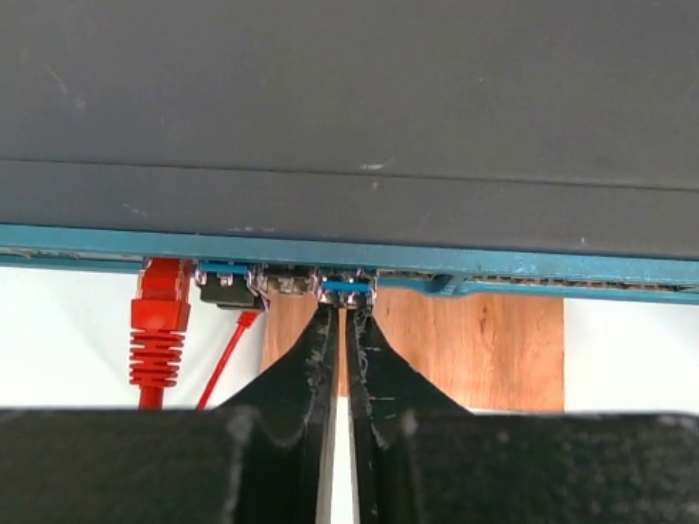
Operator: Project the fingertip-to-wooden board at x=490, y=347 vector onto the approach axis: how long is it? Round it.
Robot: 0.12 metres
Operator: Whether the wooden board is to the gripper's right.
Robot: yes
